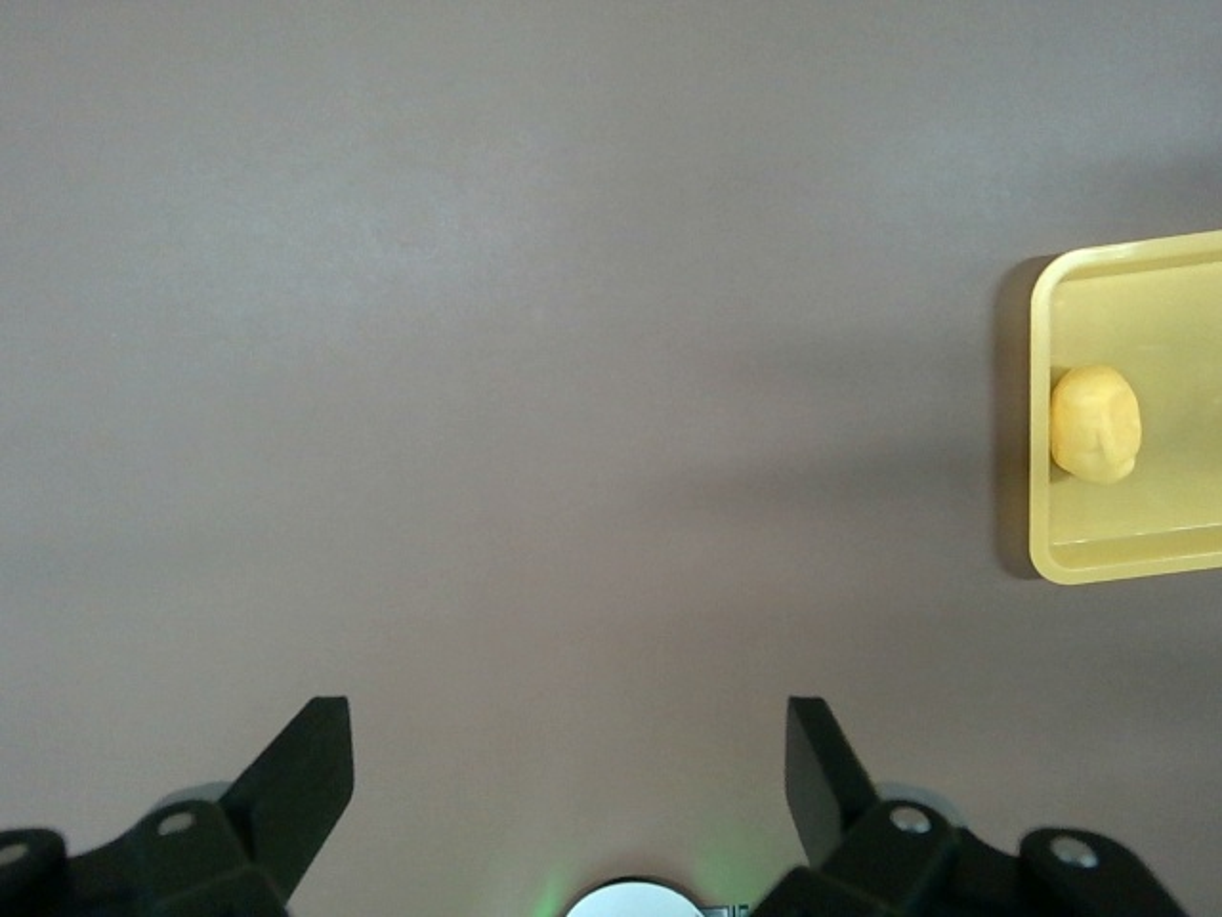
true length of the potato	8.7 centimetres
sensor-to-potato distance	53.7 centimetres
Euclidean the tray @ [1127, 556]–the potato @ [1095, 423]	13.5 centimetres
